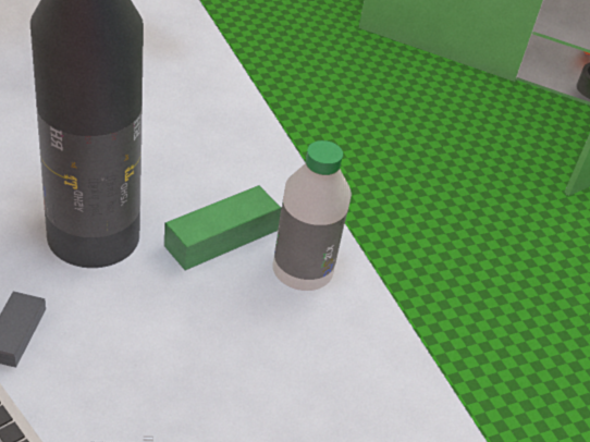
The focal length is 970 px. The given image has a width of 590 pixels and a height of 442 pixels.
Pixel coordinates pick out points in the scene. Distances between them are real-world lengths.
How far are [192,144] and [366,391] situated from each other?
0.35 meters

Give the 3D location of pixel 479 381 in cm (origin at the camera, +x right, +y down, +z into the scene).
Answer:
(32.3, 28.1, 170.2)

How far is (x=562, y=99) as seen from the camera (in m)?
2.37

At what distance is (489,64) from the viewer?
239.5 centimetres

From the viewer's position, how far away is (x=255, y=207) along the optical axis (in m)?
0.92

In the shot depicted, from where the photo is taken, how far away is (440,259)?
75.29 inches

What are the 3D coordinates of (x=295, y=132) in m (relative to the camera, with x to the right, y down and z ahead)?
(0.001, -0.196, 2.149)

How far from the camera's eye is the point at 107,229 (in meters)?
0.85

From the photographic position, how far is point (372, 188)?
6.700 ft

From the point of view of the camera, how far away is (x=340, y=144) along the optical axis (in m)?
2.14

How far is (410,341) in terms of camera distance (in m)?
0.87

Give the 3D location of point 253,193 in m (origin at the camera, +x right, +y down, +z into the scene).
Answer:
(-0.041, -0.027, 0.934)

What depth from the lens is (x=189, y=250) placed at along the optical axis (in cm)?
87.7
